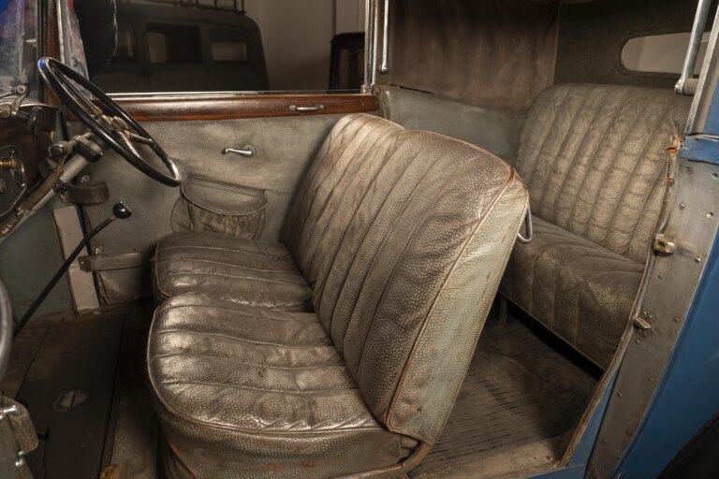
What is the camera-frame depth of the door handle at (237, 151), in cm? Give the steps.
Opposite edges: (221, 152), (255, 152)
Actual size across the line of sight ≈ 11.9 cm
Apparent size = 255 - 221 = 34 px
Focal length ≈ 480 px
Distance from the camera = focal length · actual size / apparent size = 480 · 11.9 / 34 = 168.0 cm
